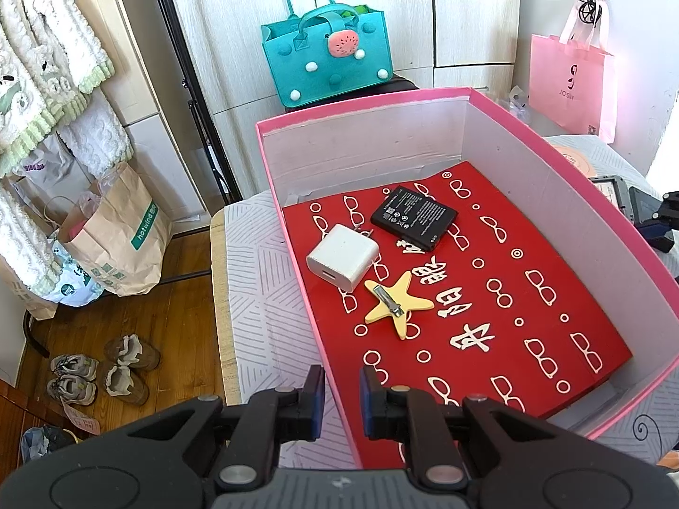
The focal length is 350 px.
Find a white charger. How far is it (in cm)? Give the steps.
Position in the image: (345, 254)
Edge pixels: (325, 280), (359, 232)
Size in pixels = √((359 − 325)² + (280 − 232)²) = 59 px
Physical size ≈ 4.7 cm
Distance = focal length × physical size / size in pixels = 350 × 4.7 / 59 = 27.9 cm
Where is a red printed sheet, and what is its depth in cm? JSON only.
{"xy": [516, 330], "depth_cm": 22.6}
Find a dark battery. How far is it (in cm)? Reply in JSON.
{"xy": [410, 216], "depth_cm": 29.8}
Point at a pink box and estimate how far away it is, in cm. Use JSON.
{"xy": [361, 143], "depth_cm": 29.9}
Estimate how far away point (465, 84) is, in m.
1.026
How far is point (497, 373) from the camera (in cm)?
21.2
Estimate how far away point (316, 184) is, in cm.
32.0
